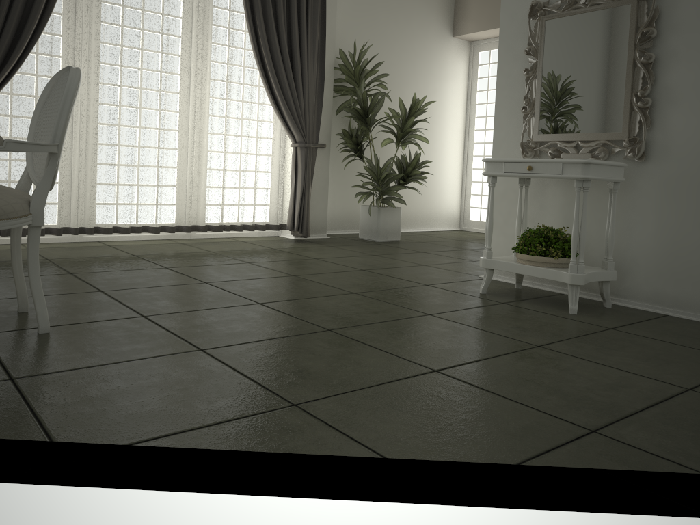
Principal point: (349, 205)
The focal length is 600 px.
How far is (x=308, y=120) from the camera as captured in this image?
579 cm

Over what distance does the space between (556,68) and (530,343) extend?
1928 mm

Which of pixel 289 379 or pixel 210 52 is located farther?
pixel 210 52

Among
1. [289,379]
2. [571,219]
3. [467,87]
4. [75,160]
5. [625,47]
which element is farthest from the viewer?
[467,87]

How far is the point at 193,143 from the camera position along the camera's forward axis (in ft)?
17.2

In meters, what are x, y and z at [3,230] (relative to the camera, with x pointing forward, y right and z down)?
(4.38, -2.52, 0.18)

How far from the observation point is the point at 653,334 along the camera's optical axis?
278 cm

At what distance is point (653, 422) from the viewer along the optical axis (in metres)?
1.72

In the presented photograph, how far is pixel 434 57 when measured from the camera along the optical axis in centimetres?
758

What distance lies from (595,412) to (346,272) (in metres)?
2.47

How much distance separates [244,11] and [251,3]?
107mm

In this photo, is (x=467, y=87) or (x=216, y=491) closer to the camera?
(x=216, y=491)

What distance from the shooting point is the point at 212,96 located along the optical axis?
17.4ft

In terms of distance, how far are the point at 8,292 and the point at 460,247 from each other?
4.08m

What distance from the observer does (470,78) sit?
797cm

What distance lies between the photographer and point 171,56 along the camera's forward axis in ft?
16.8

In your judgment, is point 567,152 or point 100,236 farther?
point 100,236

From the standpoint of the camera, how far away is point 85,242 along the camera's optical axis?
505 centimetres

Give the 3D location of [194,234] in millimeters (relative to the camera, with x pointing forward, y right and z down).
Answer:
(5664, -1459, 276)

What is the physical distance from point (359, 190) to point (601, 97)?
3755mm

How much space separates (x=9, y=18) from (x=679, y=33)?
422 centimetres

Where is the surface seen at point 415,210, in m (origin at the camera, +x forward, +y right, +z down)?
(7.55, 0.82, 0.07)

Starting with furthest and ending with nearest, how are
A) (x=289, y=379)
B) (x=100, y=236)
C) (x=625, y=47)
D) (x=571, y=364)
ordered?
(x=100, y=236), (x=625, y=47), (x=571, y=364), (x=289, y=379)
